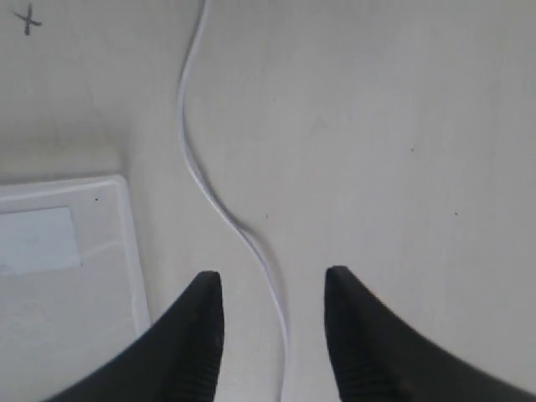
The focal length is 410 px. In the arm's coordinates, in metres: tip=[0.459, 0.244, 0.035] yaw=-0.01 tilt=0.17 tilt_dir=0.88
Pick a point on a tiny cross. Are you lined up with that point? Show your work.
Tiny cross: at (27, 18)
Where the gripper would land: (253, 230)
Offset right in the image ≈ -0.084 m
Offset up in the image ≈ 0.083 m
Image right, in the arm's axes = (cos(yaw), sin(yaw)) = (cos(-0.01), sin(-0.01)) = (1.000, -0.010)
Image up, in the arm's axes = (-sin(yaw), cos(yaw)) = (0.010, 1.000)
Move = offset right × image right + offset up × image up = -0.084 × (1.000, -0.010) + 0.083 × (0.010, 1.000) = (-0.083, 0.084) m
New position = tip + move = (0.459, 0.244) + (-0.083, 0.084) = (0.376, 0.328) m
Length of the move = √((-0.083)² + 0.084²) = 0.118 m
Lined up (within 0.02 m)? 0.118 ≥ 0.02, so no
